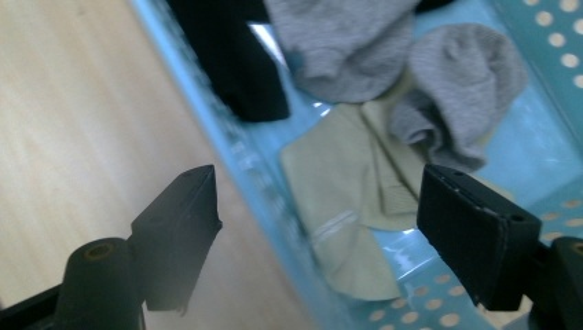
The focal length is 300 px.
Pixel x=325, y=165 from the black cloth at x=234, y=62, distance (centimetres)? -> ~8.5 centimetres
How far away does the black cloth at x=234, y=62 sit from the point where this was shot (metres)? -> ~0.181 metres
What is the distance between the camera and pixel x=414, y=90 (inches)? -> ~7.0 inches
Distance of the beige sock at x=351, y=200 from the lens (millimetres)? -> ~181 millimetres
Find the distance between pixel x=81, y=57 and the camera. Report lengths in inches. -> ~8.2 inches
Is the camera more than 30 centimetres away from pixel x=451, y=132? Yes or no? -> no
